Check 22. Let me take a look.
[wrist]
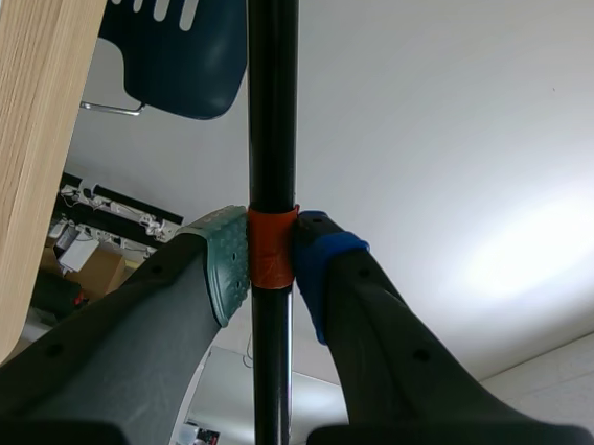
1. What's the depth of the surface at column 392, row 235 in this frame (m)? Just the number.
1.54
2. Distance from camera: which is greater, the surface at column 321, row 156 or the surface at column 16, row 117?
surface at column 321, row 156
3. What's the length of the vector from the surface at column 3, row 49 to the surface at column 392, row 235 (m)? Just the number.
1.37
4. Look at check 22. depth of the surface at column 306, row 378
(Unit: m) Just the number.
2.37
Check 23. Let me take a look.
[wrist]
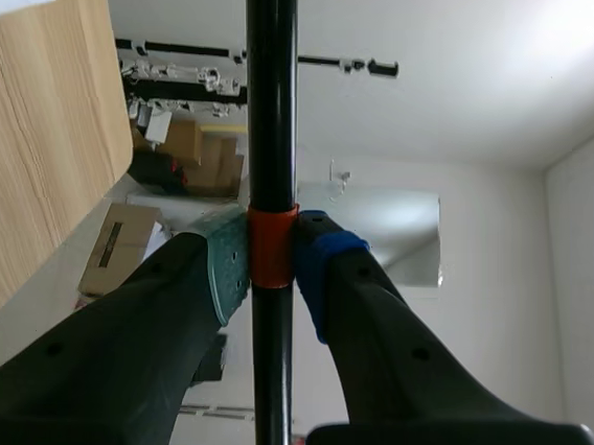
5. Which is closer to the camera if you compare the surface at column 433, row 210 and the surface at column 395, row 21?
surface at column 395, row 21
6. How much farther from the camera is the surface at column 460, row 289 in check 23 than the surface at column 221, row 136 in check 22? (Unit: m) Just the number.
1.07
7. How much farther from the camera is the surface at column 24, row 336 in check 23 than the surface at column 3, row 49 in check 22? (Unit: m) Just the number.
1.24
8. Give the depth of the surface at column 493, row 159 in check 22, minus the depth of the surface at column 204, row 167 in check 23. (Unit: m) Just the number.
-1.21
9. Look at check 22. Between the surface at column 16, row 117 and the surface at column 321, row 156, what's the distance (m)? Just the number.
1.03
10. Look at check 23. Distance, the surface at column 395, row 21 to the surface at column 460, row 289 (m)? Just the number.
1.59
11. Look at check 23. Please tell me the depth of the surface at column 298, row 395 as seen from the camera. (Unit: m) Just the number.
2.20
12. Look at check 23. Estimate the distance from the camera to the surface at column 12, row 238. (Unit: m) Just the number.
0.40
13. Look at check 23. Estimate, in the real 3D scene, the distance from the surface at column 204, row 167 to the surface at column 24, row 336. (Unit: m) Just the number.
1.21
